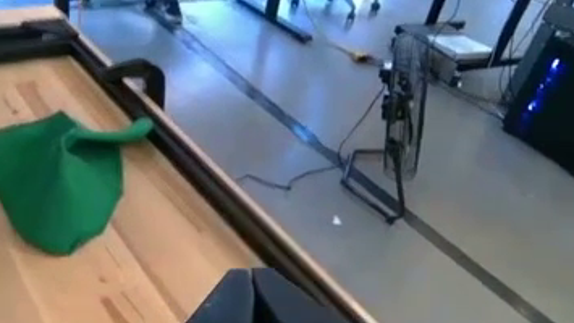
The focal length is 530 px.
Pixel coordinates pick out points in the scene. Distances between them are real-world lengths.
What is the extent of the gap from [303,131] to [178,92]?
635mm

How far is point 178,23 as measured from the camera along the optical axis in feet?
10.786

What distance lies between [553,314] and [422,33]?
2109 millimetres

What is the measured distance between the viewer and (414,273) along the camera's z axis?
183.4 cm

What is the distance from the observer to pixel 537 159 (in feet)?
9.061

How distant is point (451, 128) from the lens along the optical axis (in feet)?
9.293

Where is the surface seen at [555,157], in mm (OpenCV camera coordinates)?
(1296, -12, 2794)

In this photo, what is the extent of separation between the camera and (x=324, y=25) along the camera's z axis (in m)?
3.769

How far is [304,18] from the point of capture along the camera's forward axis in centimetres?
379.7

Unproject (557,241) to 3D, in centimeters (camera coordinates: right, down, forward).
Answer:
(103.8, 31.8, 219.9)

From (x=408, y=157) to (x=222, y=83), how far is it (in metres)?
1.126

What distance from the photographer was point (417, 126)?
2.041m

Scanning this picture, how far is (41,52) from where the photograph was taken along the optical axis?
0.663 meters

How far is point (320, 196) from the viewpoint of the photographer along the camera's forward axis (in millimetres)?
2085

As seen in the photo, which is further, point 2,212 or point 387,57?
point 387,57

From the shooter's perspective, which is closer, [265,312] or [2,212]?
[265,312]

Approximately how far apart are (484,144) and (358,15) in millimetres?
1697

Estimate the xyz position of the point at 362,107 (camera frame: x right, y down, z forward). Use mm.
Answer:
(377, -275, 2828)

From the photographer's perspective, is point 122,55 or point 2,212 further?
point 122,55

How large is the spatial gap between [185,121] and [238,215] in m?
1.921

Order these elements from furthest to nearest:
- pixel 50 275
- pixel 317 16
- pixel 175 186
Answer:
1. pixel 317 16
2. pixel 175 186
3. pixel 50 275

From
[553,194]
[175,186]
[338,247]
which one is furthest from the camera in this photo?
[553,194]

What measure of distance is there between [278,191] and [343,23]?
2160 mm
